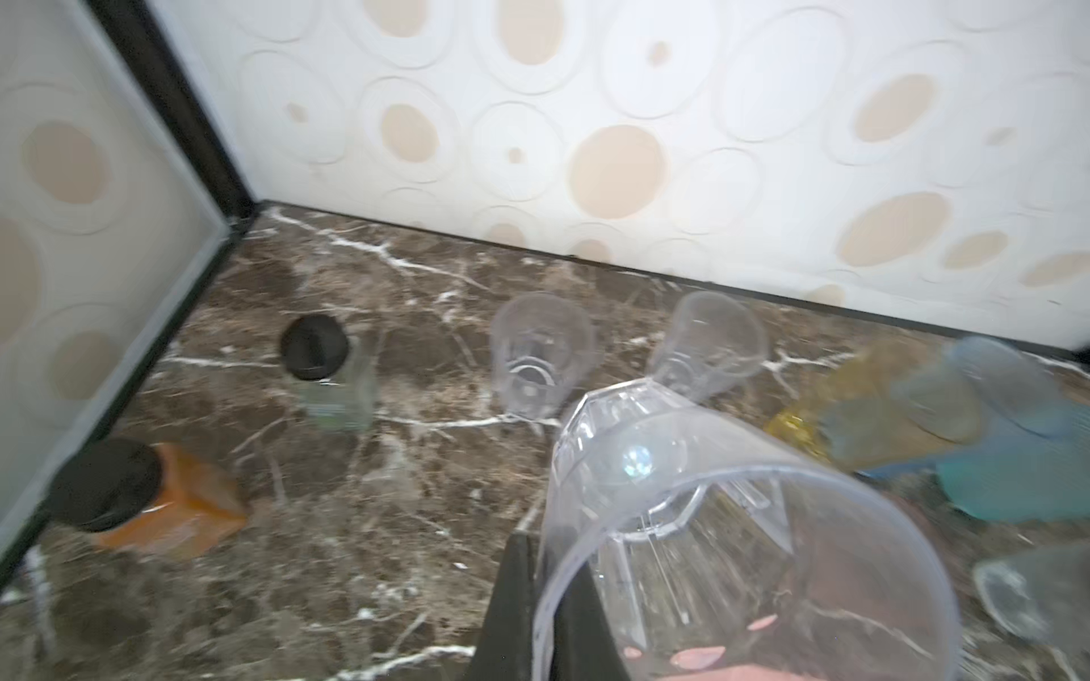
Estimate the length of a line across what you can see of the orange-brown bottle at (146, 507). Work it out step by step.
Actual size ≈ 6.0 cm
Endpoints: (139, 552), (158, 444)
Size in pixels = sqrt((158 - 139)^2 + (552 - 444)^2) = 110 px
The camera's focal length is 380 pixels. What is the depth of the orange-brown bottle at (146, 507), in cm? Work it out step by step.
Depth = focal length * actual size / size in pixels = 380 * 6.0 / 110 = 20.7 cm
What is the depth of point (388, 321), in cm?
39.1
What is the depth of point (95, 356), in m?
0.344
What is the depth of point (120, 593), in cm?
25.5
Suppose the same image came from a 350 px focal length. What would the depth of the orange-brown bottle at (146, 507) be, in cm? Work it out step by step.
Depth = focal length * actual size / size in pixels = 350 * 6.0 / 110 = 19.1 cm
